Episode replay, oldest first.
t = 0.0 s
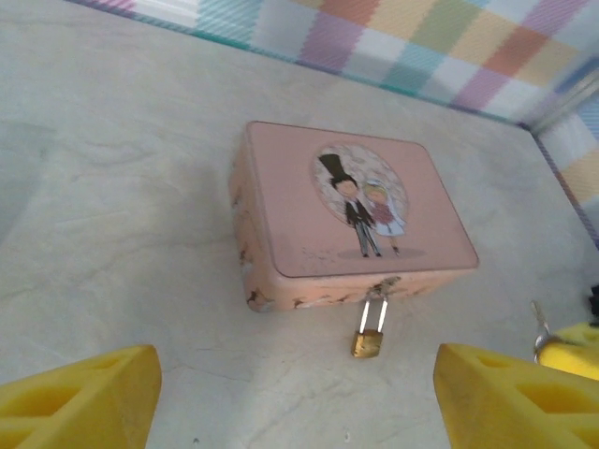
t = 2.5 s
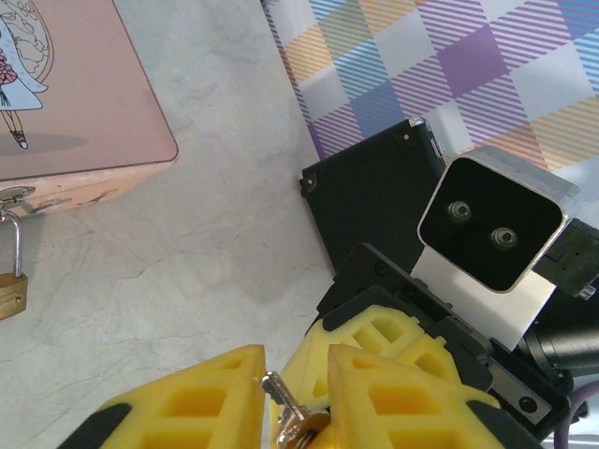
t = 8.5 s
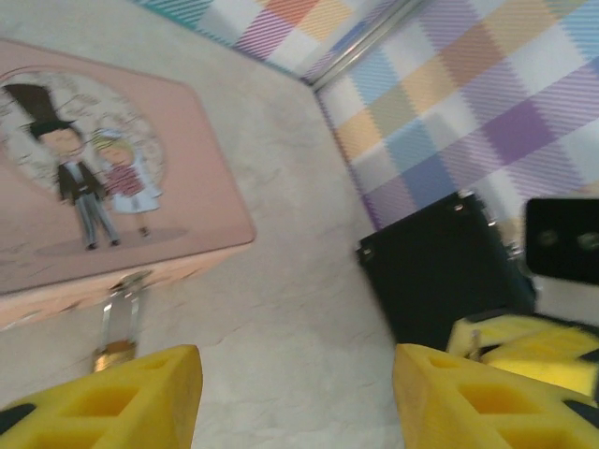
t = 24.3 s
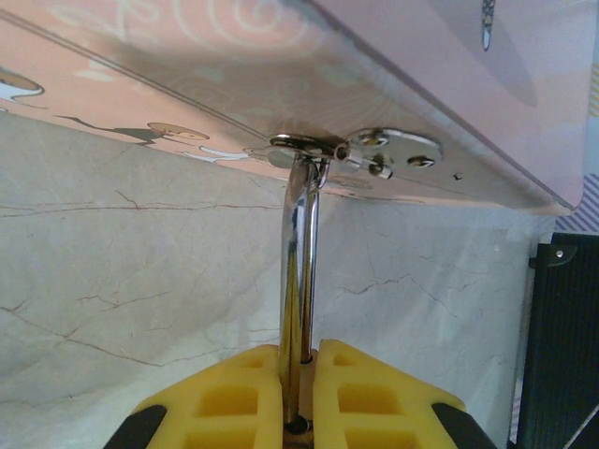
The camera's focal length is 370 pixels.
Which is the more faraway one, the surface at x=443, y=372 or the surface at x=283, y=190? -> the surface at x=443, y=372
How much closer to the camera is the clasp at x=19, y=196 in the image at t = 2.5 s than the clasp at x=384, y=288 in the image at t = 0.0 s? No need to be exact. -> 17 cm
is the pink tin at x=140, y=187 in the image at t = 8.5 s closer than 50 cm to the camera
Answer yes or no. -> yes
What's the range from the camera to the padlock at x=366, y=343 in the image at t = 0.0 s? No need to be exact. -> 37 cm
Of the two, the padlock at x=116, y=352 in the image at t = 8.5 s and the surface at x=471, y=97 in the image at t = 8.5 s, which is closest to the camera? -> the padlock at x=116, y=352 in the image at t = 8.5 s
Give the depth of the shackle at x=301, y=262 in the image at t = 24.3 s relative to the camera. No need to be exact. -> 7 cm
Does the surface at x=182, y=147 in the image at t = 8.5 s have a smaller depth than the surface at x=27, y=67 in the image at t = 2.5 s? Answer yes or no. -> no
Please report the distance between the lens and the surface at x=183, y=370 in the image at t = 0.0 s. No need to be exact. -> 31 cm
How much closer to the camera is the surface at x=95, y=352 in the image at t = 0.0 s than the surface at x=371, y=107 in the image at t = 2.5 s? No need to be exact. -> 42 cm
